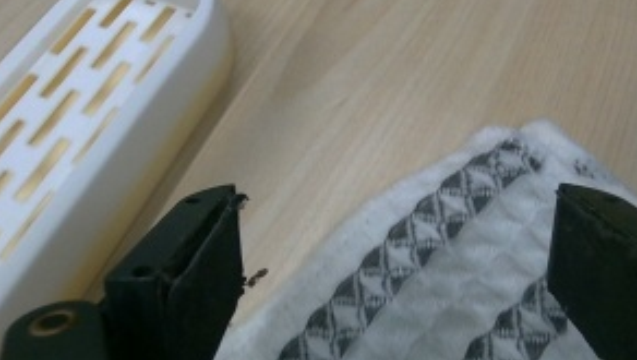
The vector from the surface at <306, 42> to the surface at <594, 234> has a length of 123 mm.
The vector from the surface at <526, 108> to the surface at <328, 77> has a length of 67 mm.
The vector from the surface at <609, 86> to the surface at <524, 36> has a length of 33 mm.
